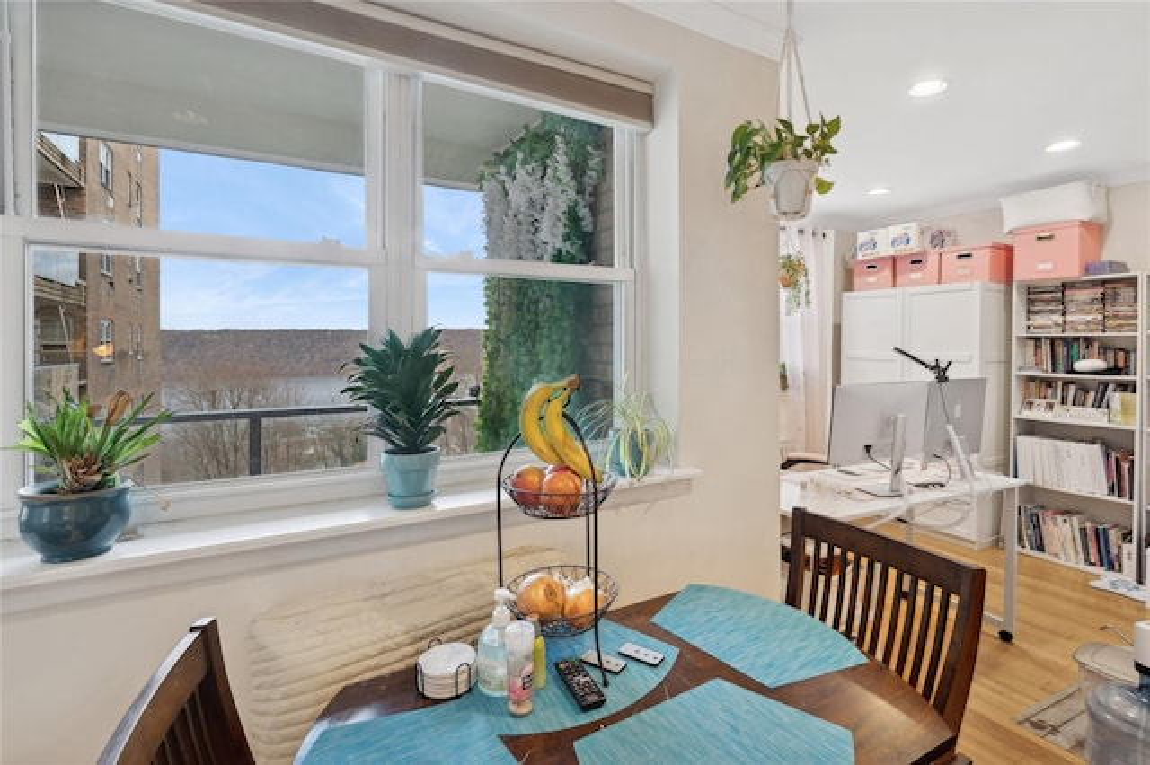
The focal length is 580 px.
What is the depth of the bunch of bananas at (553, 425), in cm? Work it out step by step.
Opposite edges: (573, 375), (599, 481)
True size across the view: about 21.8 cm
Size in the image = sqrt((599 - 573)^2 + (481 - 375)^2) = 109 px
Distance = focal length * true size / size in the image = 580 * 21.8 / 109 = 116.0 cm
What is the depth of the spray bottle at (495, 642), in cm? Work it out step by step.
Opposite edges: (498, 589), (489, 695)
True size across the view: about 19.0 cm
Size in the image = sqrt((498 - 489)^2 + (695 - 589)^2) = 106 px
Distance = focal length * true size / size in the image = 580 * 19.0 / 106 = 104.0 cm
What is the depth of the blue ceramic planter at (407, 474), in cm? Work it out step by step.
Opposite edges: (411, 453), (411, 510)
True size across the view: about 14.3 cm
Size in the image = 510 - 453 = 57 px
Distance = focal length * true size / size in the image = 580 * 14.3 / 57 = 145.5 cm
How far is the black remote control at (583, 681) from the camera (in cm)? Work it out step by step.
Opposite edges: (563, 659), (598, 708)
True size across the view: about 10.7 cm
Size in the image = sqrt((598 - 563)^2 + (708 - 659)^2) = 60 px
Distance = focal length * true size / size in the image = 580 * 10.7 / 60 = 103.4 cm
